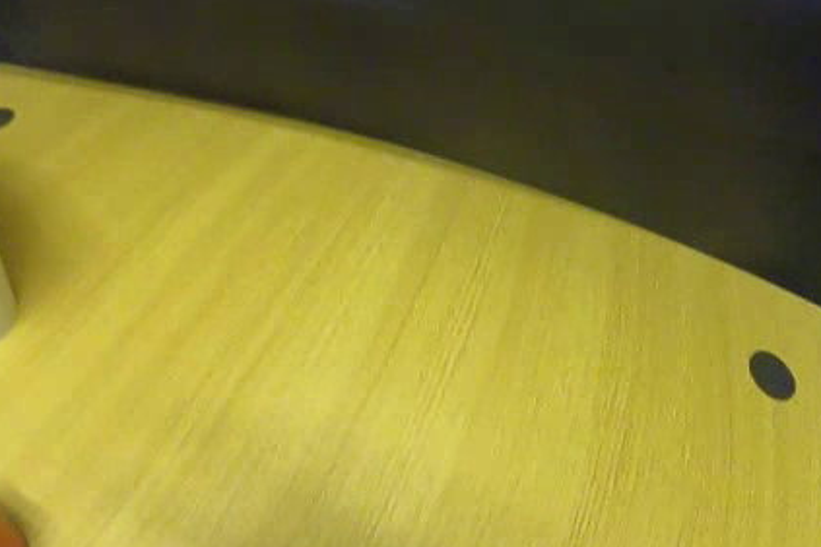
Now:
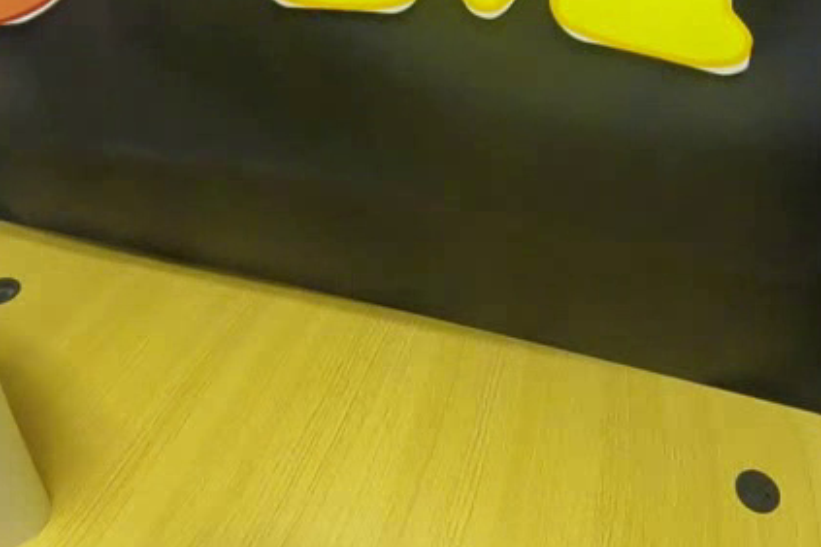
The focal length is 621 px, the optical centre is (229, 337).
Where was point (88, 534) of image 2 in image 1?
[54, 336]
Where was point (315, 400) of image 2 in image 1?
[305, 223]
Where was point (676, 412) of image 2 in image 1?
[687, 279]
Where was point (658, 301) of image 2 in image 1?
[671, 154]
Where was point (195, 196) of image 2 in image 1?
[195, 25]
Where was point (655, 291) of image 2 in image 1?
[667, 143]
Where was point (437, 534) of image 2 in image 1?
[425, 360]
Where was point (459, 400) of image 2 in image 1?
[457, 235]
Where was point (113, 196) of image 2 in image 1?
[113, 29]
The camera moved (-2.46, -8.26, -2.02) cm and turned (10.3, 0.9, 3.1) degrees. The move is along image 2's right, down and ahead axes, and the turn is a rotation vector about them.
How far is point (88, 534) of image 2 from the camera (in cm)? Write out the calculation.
In image 1: (54, 336)
Lens distortion: too large to triangulate
Depth by eye ≈ 44.5 cm
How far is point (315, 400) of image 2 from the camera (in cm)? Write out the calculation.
In image 1: (305, 223)
Lens distortion: too large to triangulate
Depth by eye ≈ 54.5 cm
